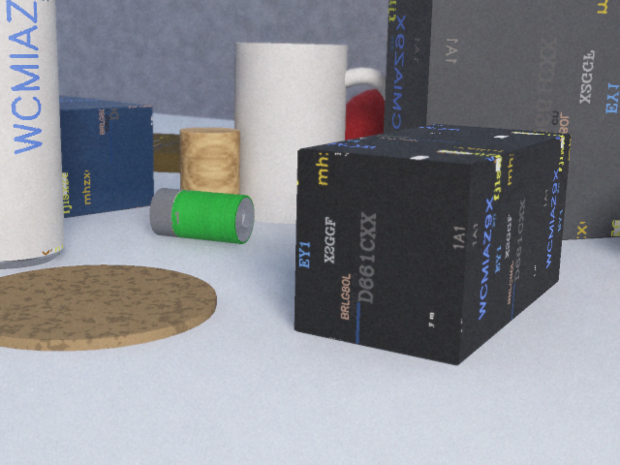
estimated depth of the box near [427, 235]: 29 centimetres
closest to lens, the coaster near [100, 306] or the surface at [570, 193]: the coaster near [100, 306]
the mug near [289, 115] range from camera: 50 centimetres
more distant of the surface at [212, 298] / the cylinder near [210, 159]: the cylinder near [210, 159]
depth to the surface at [288, 304]: 36 centimetres
